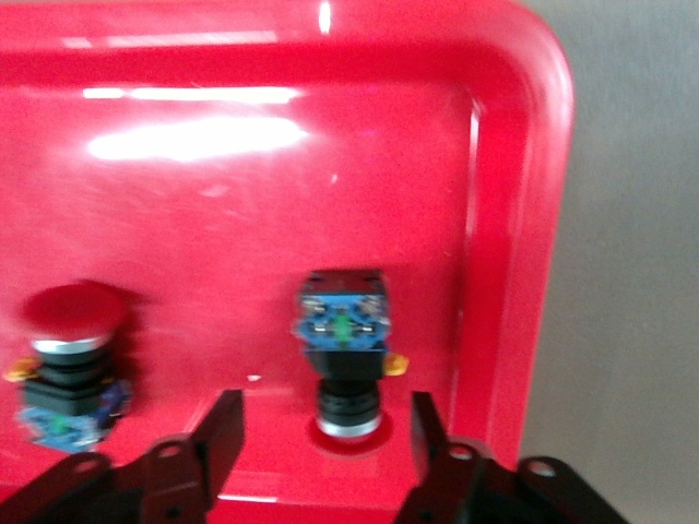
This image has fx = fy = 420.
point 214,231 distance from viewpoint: 18.2cm
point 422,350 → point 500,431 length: 4.7cm
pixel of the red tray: 274,164
